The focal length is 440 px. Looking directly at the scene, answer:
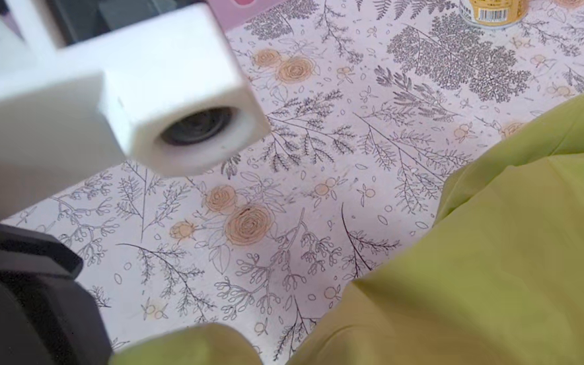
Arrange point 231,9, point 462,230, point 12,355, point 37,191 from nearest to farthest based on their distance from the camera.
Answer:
point 12,355, point 37,191, point 462,230, point 231,9

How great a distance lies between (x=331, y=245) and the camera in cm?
34.9

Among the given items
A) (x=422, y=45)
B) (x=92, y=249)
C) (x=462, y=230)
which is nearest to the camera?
(x=462, y=230)

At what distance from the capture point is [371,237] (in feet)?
1.123

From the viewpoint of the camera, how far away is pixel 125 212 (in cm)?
43.4

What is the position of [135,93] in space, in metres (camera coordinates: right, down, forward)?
(-0.030, -0.016, 0.108)

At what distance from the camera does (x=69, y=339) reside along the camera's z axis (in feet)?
0.398

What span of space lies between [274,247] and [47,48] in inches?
10.50

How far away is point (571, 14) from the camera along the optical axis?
0.437 m

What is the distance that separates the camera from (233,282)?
0.355 metres

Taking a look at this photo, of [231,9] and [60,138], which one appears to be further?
[231,9]

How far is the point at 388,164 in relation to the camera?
383 mm

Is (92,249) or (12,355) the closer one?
(12,355)

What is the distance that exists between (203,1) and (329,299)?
243mm

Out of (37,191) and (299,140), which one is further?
(299,140)

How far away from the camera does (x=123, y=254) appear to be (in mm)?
404

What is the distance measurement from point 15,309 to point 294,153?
31.9 centimetres

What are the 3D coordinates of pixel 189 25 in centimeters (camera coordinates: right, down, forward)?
(-1.9, -3.0, 10.9)

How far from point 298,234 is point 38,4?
0.876 ft

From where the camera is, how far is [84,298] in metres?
0.144

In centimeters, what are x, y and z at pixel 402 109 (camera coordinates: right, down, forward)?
(10.6, -6.4, 41.9)

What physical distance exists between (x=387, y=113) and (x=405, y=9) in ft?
0.514

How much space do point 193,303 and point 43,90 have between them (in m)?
0.267
